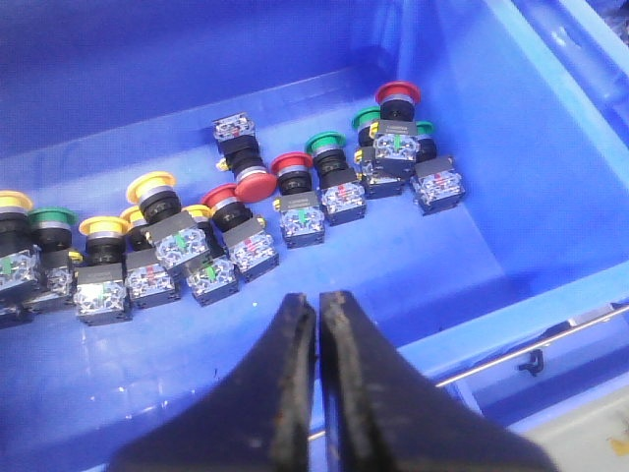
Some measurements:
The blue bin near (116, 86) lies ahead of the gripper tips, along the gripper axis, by 0.331 metres.
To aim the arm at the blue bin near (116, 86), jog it 0.163 metres to the left and 0.030 metres up.
